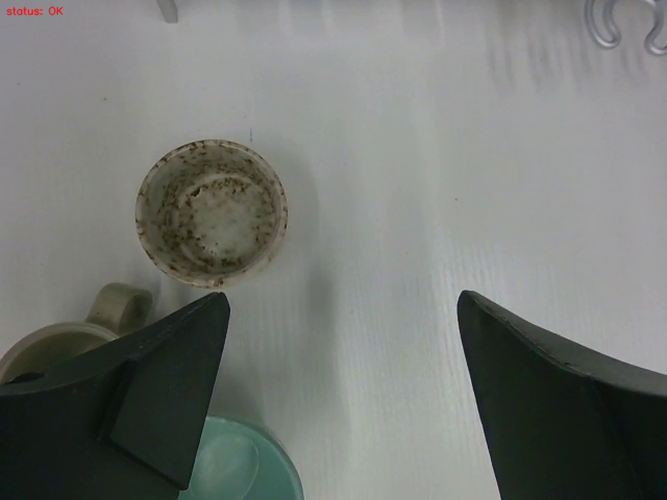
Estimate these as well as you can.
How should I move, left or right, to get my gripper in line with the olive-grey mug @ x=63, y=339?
left
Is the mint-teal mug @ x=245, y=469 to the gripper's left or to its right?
left
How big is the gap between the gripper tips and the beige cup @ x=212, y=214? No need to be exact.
0.11 m
